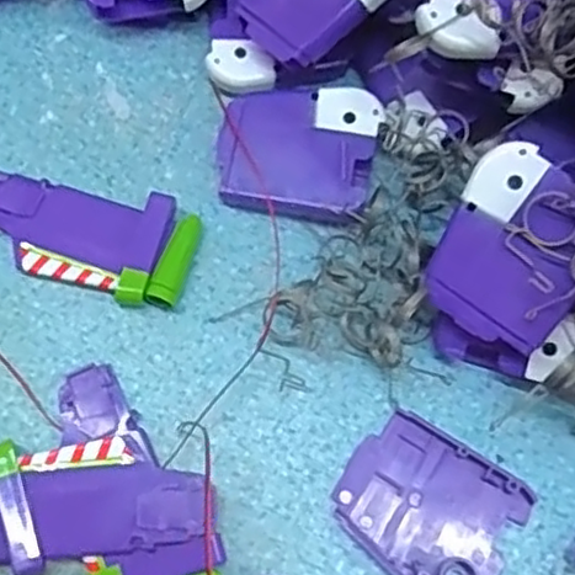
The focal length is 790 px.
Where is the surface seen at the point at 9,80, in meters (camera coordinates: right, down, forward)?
(-0.119, -0.088, 0.330)

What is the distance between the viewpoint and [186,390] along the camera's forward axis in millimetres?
290

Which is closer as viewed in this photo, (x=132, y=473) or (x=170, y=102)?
(x=132, y=473)

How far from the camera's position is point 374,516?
0.907 ft

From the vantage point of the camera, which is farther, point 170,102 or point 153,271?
point 170,102

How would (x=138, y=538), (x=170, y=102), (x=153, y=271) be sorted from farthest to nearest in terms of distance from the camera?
(x=170, y=102) → (x=153, y=271) → (x=138, y=538)

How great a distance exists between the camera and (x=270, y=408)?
29.0cm

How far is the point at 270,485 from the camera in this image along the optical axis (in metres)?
0.28

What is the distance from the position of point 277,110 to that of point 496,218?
0.10m

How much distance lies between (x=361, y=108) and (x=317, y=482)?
0.467 ft

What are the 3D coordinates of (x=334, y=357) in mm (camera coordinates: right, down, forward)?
(17, 26, 296)

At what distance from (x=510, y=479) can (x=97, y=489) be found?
0.467ft

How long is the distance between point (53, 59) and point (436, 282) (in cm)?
18.8

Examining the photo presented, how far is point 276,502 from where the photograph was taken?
0.915 feet

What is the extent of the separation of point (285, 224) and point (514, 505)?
13.3 centimetres

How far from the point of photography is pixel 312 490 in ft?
0.92

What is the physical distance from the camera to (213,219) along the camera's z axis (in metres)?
0.31

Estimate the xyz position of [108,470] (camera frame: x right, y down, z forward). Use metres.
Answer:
(-0.062, 0.063, 0.271)

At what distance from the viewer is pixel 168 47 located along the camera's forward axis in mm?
337

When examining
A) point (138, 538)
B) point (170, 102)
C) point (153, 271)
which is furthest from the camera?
point (170, 102)

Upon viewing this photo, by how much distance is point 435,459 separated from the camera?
11.17 inches

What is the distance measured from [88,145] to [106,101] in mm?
21
